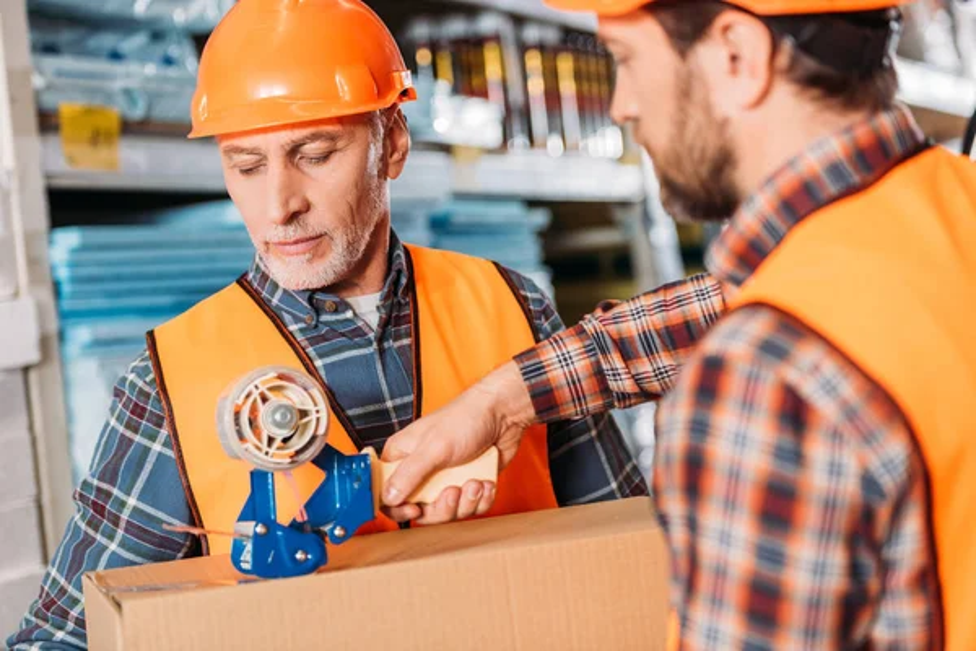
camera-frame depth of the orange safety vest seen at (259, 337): 1.9 m
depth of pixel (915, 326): 1.3 m
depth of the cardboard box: 1.5 m
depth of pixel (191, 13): 2.5 m
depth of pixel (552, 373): 1.8 m
